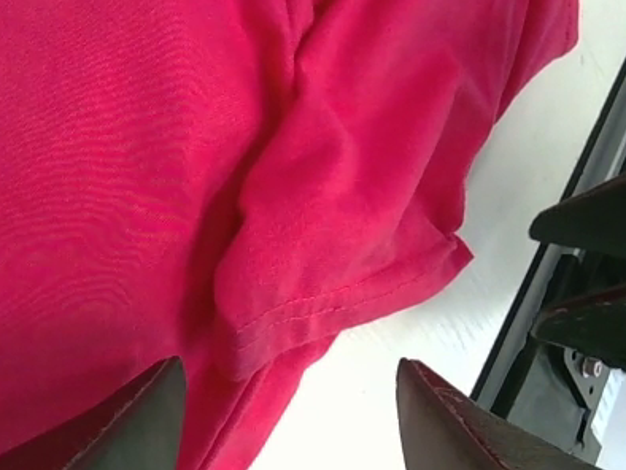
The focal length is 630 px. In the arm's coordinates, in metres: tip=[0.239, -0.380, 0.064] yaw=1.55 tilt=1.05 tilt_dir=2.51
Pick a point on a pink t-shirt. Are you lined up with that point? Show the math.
Pink t-shirt: at (23, 148)
Where the gripper would land, going straight down: (230, 361)
Error right in the image ~ -0.046 m
Error up in the image ~ 0.052 m
Image right, in the arm's axes = (cos(yaw), sin(yaw)) = (cos(1.55), sin(1.55)) = (0.021, 1.000)
Image up, in the arm's axes = (-sin(yaw), cos(yaw)) = (-1.000, 0.021)
Move = error right * image right + error up * image up = -0.046 * (0.021, 1.000) + 0.052 * (-1.000, 0.021) = (-0.053, -0.045) m
Target = tip + move = (0.239, -0.380) + (-0.053, -0.045) = (0.186, -0.425) m
Distance to move = sqrt((-0.053)**2 + (-0.045)**2) = 0.070 m
Lined up (within 0.02 m)? 0.070 >= 0.02, so no
